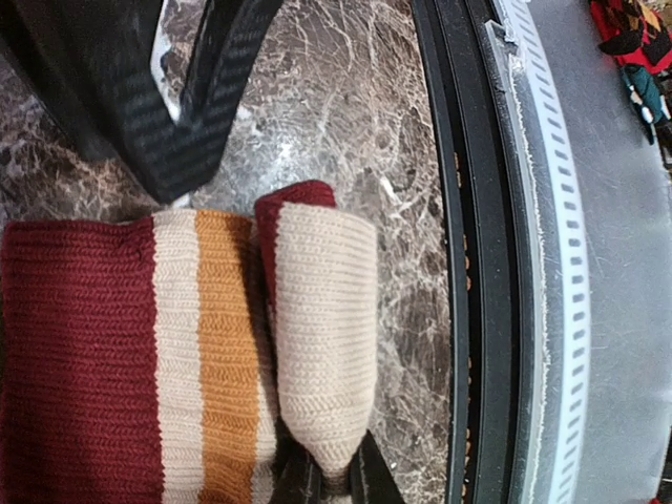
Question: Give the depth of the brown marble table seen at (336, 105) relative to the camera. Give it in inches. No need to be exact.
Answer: 5 in

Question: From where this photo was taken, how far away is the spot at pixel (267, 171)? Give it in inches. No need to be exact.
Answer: 4 in

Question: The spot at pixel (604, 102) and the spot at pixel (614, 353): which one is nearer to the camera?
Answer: the spot at pixel (614, 353)

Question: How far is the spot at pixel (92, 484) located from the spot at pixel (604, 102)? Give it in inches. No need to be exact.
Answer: 16 in

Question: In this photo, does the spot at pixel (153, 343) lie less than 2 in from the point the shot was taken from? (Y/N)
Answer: N

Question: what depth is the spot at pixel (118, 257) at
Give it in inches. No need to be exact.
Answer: 3 in

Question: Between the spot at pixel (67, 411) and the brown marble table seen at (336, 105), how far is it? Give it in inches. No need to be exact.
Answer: 5 in

